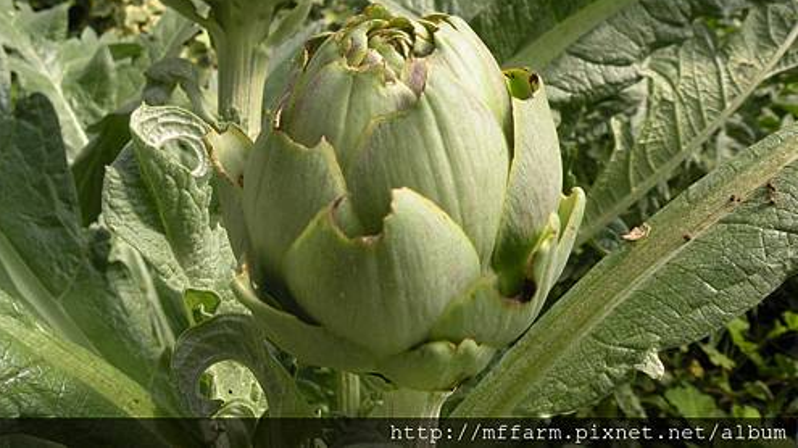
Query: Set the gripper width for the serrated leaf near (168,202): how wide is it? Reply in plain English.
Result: roughly 3.6 cm
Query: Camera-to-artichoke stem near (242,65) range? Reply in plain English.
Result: Around 51.2 cm.
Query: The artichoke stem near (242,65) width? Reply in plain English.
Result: Maybe 1.8 cm.
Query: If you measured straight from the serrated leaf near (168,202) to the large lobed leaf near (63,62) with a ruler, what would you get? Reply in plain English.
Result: Looks like 28.5 cm.
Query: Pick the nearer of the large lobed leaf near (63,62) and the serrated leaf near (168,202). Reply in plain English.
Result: The serrated leaf is closer to the camera.
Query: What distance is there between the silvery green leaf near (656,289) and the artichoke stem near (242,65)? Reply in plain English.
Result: Roughly 17.1 cm.
